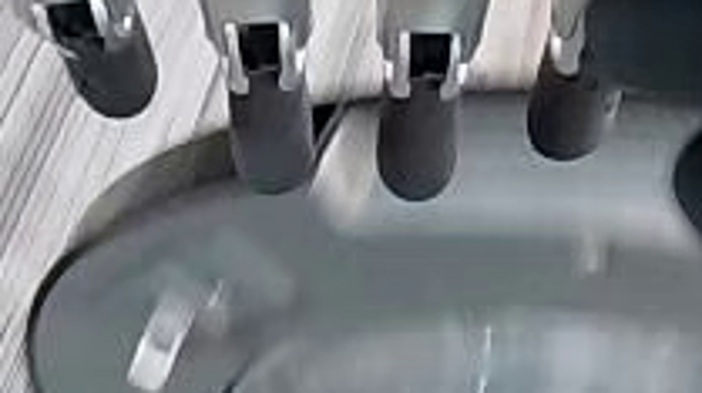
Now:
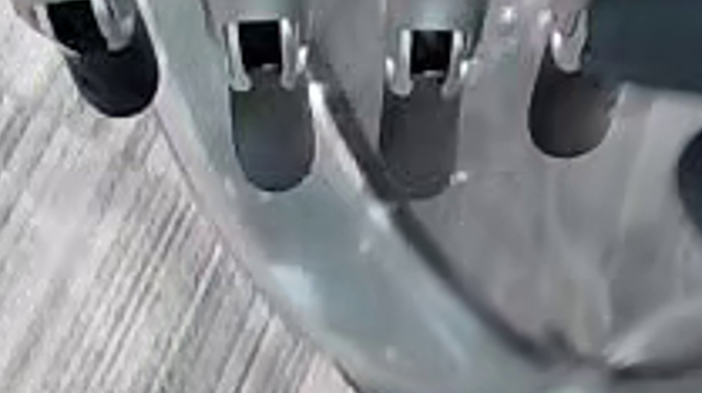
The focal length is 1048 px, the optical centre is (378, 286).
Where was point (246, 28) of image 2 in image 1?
on the gripper
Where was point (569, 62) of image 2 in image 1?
on the gripper
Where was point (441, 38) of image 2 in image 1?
on the gripper
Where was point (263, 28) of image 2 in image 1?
on the gripper
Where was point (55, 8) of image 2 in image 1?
on the gripper
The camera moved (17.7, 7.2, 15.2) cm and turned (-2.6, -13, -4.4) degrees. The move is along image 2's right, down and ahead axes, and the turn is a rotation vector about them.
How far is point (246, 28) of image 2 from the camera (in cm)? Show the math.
In image 1: it moves with the camera, so can't triangulate
Depth ≈ 15.5 cm
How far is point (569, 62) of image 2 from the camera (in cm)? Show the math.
In image 1: it moves with the camera, so can't triangulate
Depth ≈ 15.1 cm
